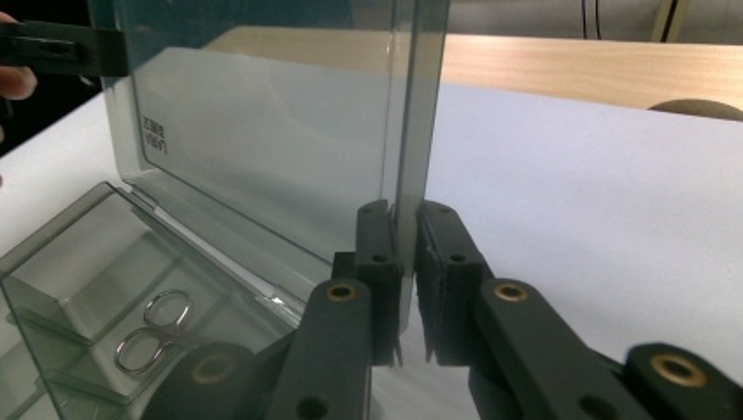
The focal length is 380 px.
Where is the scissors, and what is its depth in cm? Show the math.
Location: (165, 331)
Endpoints: (116, 349), (191, 313)
Span in pixels = √((191 - 116)² + (349 - 313)²) = 83 px
Actual span ≈ 3.9 cm
Distance = focal length · actual span / span in pixels = 380 · 3.9 / 83 = 17.9 cm
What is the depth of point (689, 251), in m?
0.14
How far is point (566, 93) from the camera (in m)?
0.25
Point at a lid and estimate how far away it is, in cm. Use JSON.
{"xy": [272, 104], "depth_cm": 14.0}
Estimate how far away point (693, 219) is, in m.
0.15
